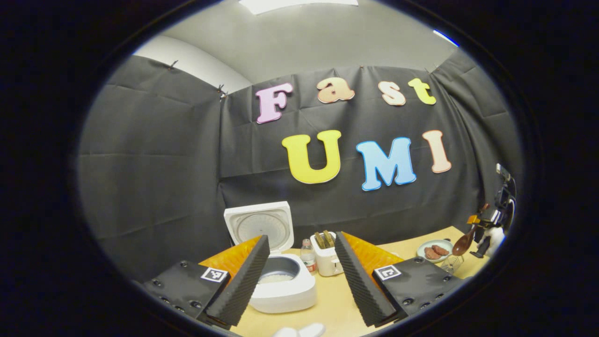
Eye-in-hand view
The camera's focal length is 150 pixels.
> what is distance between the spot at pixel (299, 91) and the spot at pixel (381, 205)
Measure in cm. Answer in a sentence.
The Euclidean distance from the spot at pixel (299, 91) to the spot at pixel (381, 205) measures 101.0 centimetres.
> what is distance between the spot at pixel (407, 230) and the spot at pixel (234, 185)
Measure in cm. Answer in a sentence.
The Euclidean distance from the spot at pixel (407, 230) to the spot at pixel (234, 185) measures 124.6 centimetres.
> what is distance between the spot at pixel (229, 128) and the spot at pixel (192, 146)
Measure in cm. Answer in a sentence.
The Euclidean distance from the spot at pixel (229, 128) to the spot at pixel (192, 146) measures 34.7 centimetres.
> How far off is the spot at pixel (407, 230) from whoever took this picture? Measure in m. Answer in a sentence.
The z-distance from the camera to the spot at pixel (407, 230) is 0.715 metres.
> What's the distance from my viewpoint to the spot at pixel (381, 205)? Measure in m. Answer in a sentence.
From the lens, the spot at pixel (381, 205) is about 0.775 metres away.
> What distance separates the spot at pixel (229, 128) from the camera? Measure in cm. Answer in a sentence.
From the viewpoint of this photo, the spot at pixel (229, 128) is 103.9 centimetres away.
